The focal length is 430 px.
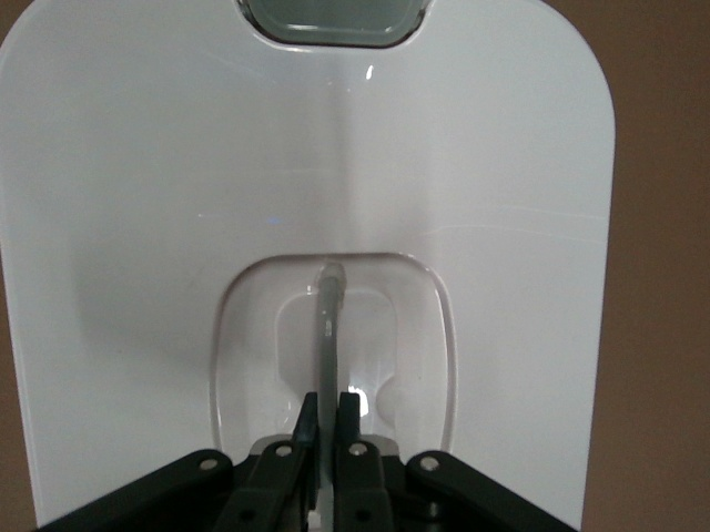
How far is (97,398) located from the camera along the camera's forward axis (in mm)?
171

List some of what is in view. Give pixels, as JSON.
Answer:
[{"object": "clear handle", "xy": [330, 321]}]

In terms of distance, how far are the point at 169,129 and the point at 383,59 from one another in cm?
8.5

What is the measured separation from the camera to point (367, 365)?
182 mm

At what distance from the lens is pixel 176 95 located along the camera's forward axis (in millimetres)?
157

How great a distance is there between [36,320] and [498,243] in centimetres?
18.7

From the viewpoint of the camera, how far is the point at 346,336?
0.177 meters

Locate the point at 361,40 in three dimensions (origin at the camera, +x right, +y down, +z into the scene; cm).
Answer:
(0.1, -8.7, 16.1)

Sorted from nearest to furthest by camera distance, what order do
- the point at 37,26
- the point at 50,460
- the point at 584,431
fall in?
the point at 37,26, the point at 50,460, the point at 584,431

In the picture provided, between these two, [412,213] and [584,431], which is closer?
[412,213]

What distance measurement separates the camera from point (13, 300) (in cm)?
15.9

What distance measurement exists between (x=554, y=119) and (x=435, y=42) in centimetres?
5.8

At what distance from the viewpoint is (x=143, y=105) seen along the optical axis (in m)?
0.156

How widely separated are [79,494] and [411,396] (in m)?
0.145

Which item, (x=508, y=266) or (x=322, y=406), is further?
(x=508, y=266)

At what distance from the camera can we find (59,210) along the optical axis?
6.16 inches

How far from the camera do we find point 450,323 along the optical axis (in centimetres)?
19.0

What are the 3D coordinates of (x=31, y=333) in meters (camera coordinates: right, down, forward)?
(-0.124, 0.024, 0.162)
